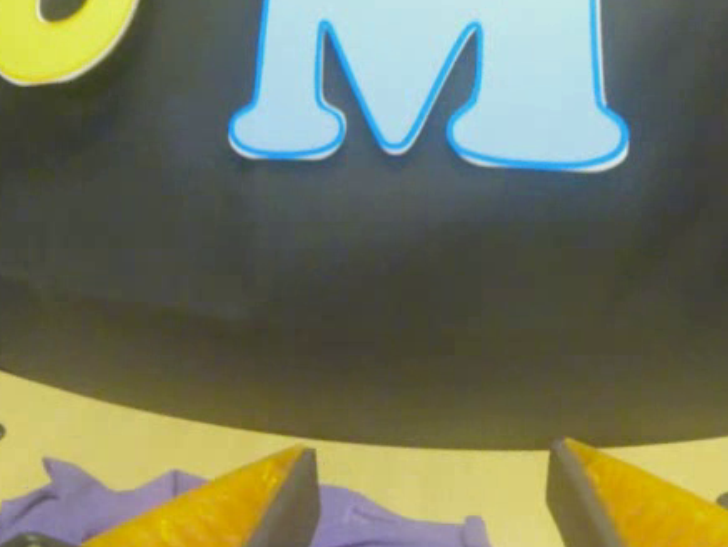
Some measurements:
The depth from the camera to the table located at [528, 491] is 46.8cm.
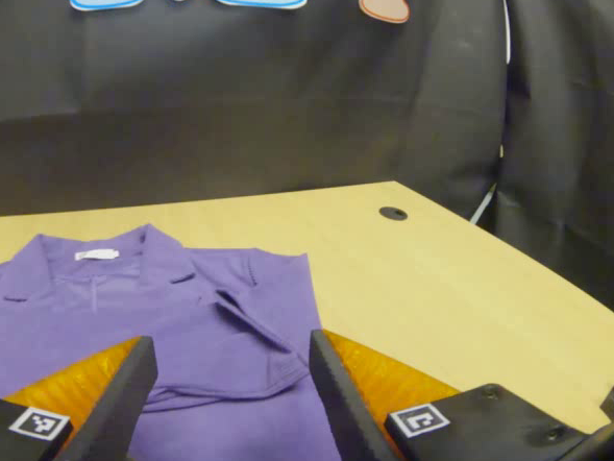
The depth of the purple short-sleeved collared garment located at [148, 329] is 28.2cm.
